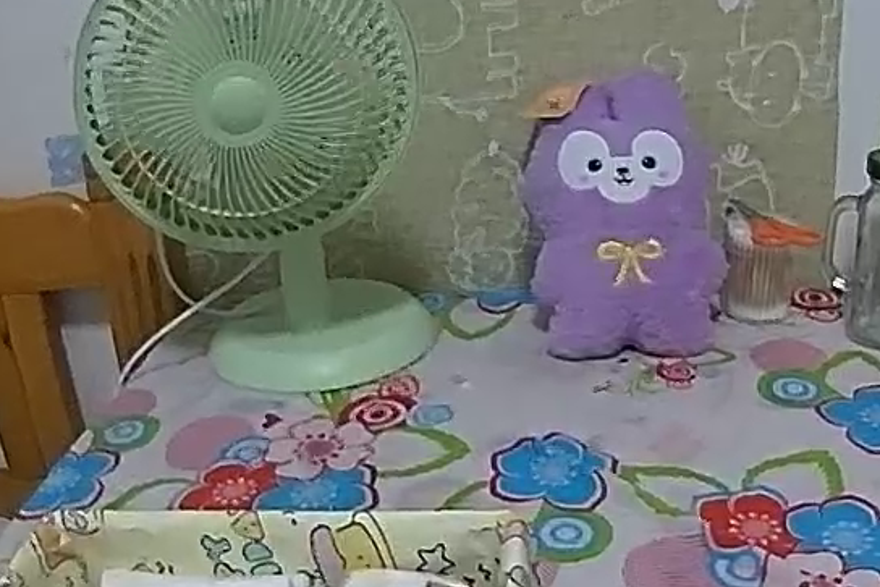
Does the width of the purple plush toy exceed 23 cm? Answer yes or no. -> no
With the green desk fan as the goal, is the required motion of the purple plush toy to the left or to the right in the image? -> left
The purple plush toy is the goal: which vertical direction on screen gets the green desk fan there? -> down
